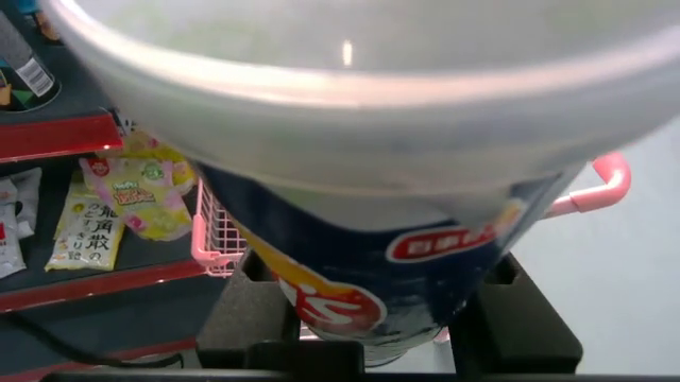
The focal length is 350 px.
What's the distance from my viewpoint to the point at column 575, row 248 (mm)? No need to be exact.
1364
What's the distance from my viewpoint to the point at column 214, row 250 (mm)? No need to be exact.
575
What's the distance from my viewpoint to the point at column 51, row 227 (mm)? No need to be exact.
790
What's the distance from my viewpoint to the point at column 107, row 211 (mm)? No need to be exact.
791
